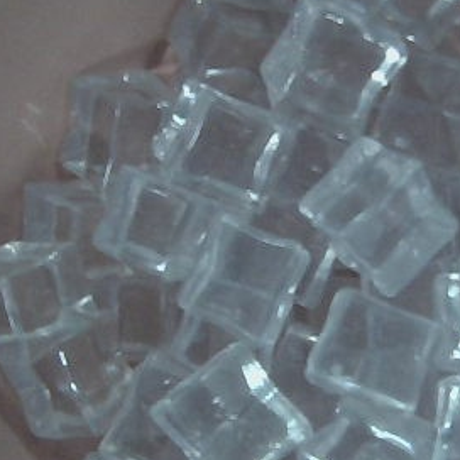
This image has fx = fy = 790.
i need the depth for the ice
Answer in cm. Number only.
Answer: 16.2
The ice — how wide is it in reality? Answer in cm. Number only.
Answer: 2.3
